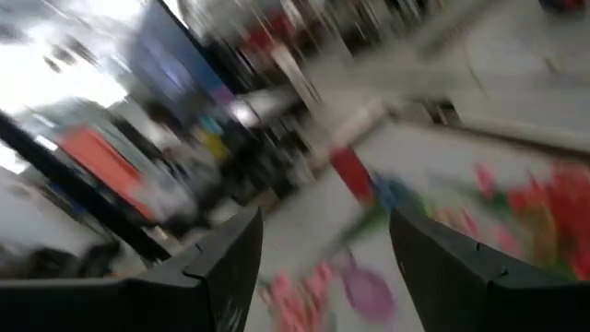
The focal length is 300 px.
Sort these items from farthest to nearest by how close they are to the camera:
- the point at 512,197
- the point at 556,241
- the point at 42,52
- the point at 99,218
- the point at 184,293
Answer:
the point at 42,52
the point at 99,218
the point at 512,197
the point at 556,241
the point at 184,293

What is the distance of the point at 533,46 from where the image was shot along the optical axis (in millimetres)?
2422

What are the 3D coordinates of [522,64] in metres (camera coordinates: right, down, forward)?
(1.761, -0.823, 2.329)

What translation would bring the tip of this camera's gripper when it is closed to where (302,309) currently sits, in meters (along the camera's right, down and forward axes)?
(-0.005, 0.221, 0.394)

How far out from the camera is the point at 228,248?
0.070 m

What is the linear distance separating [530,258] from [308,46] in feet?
18.059

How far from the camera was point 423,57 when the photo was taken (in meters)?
3.625

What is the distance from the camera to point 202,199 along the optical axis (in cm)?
109.0

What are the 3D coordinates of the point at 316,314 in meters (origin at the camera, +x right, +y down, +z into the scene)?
(0.028, 0.235, 0.478)

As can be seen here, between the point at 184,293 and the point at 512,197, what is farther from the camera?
the point at 512,197

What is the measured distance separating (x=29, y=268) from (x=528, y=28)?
154.80 inches

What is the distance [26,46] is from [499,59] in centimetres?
439.9

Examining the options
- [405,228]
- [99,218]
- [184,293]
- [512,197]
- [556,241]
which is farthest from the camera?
[99,218]

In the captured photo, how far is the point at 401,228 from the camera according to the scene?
0.095m

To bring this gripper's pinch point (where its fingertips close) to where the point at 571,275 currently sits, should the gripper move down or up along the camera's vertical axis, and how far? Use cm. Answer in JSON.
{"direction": "down", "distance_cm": 8.4}

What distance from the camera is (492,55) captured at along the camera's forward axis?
8.852 feet

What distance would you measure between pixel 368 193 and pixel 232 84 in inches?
26.23

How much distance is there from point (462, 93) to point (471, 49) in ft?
2.953

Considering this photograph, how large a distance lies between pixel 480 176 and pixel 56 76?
3.866 m

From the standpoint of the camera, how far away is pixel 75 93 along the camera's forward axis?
3.070 meters

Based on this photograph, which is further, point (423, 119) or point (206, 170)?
point (206, 170)

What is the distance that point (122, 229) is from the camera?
720 millimetres

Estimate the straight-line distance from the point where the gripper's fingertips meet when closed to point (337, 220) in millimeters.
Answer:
542

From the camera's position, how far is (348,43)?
17.566 ft

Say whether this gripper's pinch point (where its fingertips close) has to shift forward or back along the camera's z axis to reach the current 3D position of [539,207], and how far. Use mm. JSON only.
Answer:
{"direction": "forward", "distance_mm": 213}

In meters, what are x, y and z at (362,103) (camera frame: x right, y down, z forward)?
(0.775, -0.787, 3.648)

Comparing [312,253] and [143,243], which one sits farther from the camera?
[143,243]
